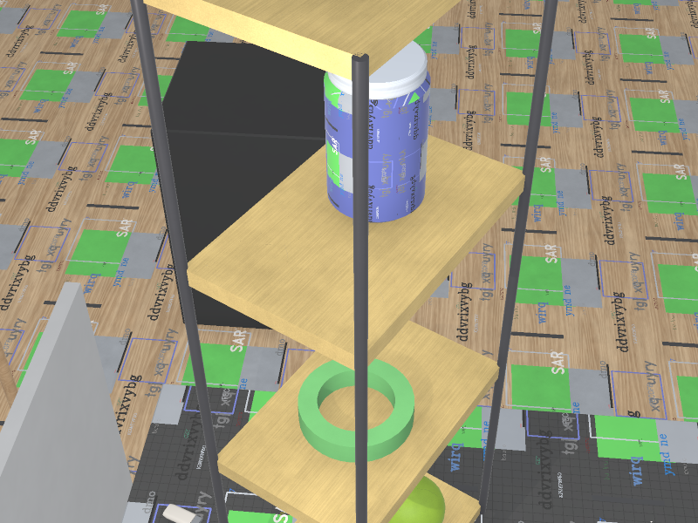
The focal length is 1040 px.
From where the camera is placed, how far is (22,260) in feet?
9.380

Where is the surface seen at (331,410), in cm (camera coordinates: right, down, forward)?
(-1.8, 14.8, 103.5)

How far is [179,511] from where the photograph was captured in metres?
1.254

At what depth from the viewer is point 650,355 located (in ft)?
8.476

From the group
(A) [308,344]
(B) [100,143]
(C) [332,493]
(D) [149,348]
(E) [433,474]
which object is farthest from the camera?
(B) [100,143]

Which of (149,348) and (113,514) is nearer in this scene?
(113,514)

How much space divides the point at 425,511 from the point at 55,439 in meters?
0.452

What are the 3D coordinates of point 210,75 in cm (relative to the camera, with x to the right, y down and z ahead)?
(-32.0, -43.1, 241.0)

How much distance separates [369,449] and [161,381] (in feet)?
5.365

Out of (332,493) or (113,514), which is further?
(113,514)

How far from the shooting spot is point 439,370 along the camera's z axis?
1.072 metres

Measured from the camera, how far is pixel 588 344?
8.566 feet

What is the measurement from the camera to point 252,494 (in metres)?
1.280

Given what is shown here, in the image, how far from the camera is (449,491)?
126.1 cm

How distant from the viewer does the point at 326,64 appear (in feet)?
1.960

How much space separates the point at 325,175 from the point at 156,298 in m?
1.911

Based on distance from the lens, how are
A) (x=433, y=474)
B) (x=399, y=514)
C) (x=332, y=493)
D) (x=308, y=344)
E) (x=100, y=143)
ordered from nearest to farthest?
(x=308, y=344), (x=332, y=493), (x=399, y=514), (x=433, y=474), (x=100, y=143)

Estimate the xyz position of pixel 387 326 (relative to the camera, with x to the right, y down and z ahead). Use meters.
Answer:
(0.029, 0.048, 0.773)

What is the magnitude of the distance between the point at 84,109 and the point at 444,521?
249.6cm

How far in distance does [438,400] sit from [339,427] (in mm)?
104

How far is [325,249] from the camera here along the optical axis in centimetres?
83.5

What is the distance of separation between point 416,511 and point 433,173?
0.439 meters
